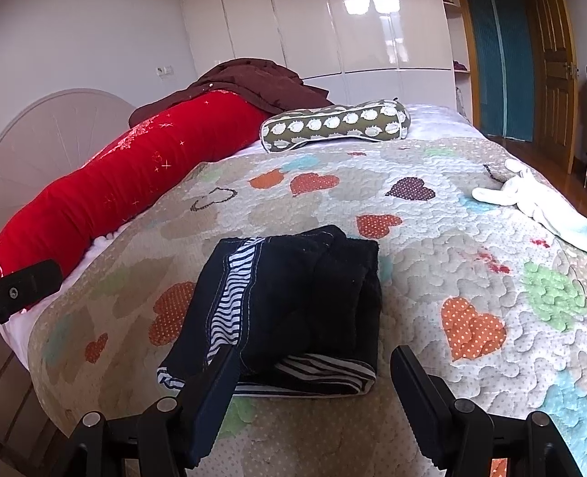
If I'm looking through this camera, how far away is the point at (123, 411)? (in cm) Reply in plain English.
Approximately 18.4 centimeters.
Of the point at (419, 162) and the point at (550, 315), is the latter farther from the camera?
No
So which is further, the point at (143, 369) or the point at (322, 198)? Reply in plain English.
The more distant is the point at (322, 198).
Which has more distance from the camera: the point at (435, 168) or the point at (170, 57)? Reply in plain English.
The point at (170, 57) is deeper.
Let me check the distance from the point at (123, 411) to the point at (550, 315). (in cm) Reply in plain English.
Roughly 38.7 centimeters in a straight line.
